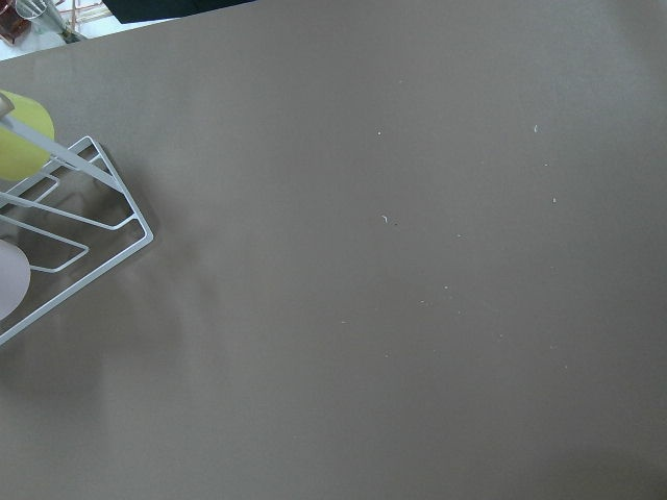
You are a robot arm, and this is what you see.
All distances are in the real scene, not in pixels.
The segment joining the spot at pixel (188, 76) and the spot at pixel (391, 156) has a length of 231 millimetres.
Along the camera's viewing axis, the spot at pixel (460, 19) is 486 millimetres out.
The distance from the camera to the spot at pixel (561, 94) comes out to 460 millimetres.
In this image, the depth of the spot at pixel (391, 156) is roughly 468 millimetres.
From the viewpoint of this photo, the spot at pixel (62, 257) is 484 millimetres away.
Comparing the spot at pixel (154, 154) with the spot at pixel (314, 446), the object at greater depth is the spot at pixel (154, 154).
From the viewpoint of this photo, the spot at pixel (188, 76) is 507 millimetres away.
